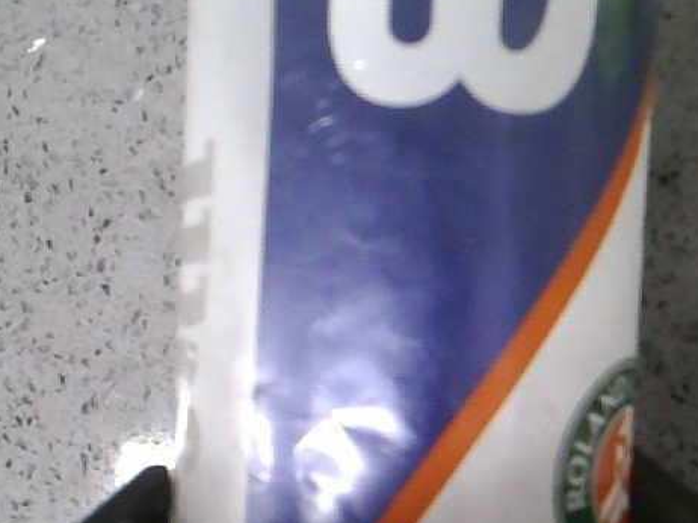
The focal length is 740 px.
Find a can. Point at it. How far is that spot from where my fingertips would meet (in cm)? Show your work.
Where the fingertips would meet: at (394, 511), depth ≈ 11.7 cm
Can: at (419, 135), depth ≈ 9.0 cm
Ahead = object depth - fingertip depth = 9.0 - 11.7 = -2.7 cm
Right of the fingertips ≈ 0.2 cm
Down from the fingertips ≈ -5.3 cm
Total distance = √(ahead² + right² + down²) = √((-2.7)² + 0.2² + (-5.3)²) = 6.0 cm
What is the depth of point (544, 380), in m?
0.095
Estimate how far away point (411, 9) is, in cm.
9.0
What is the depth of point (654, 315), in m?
0.155
